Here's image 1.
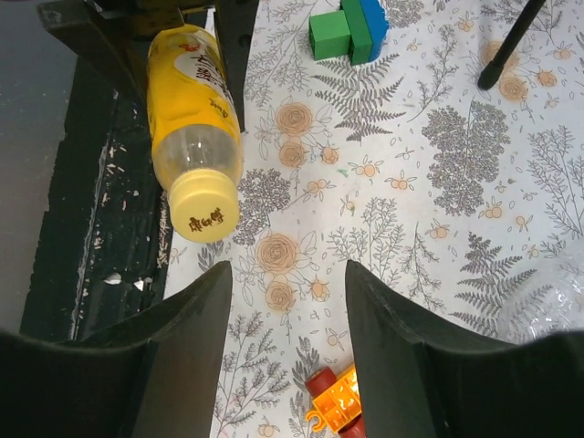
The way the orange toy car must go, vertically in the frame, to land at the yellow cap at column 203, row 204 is up.
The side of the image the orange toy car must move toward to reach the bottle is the left.
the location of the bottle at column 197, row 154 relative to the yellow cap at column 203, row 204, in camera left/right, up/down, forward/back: 0.7 centimeters to the left, 2.5 centimeters up and 1.7 centimeters forward
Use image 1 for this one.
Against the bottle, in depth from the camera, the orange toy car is farther.
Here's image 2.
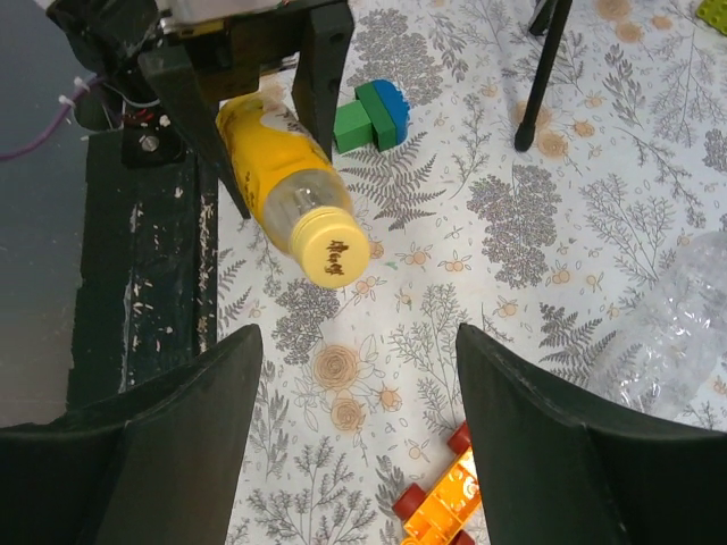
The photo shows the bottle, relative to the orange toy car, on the left.
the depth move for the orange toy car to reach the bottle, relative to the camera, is closer
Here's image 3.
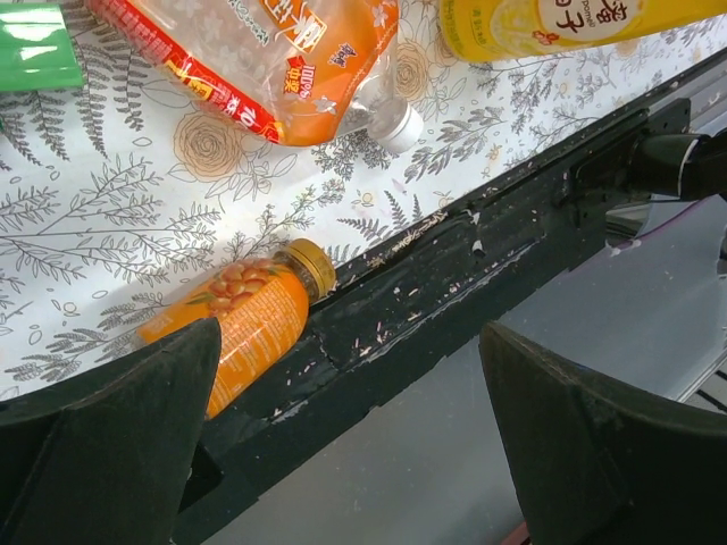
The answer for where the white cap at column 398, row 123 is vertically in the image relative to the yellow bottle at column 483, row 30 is down.
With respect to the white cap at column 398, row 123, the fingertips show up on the left side of the frame.
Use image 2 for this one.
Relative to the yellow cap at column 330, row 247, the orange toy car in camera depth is farther.
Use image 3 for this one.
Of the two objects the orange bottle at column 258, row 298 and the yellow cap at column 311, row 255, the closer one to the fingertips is the orange bottle.
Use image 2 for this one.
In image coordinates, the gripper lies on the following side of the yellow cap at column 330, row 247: right.
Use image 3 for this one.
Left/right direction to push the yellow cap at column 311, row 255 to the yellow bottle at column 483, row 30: right.
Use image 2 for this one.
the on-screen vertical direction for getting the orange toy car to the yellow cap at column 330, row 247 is up
